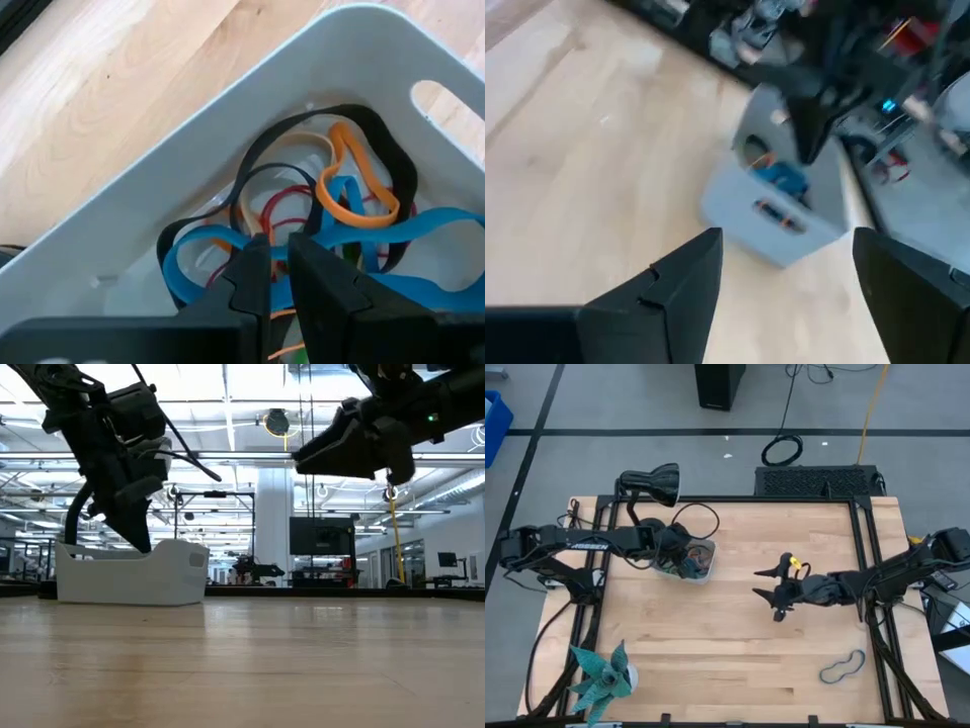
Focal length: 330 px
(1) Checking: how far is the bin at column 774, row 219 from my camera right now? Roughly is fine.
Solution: 30cm.
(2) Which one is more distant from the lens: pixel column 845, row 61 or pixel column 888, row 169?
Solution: Pixel column 888, row 169.
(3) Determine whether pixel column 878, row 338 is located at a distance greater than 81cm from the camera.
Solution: No.
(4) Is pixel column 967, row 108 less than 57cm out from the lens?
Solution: Yes.
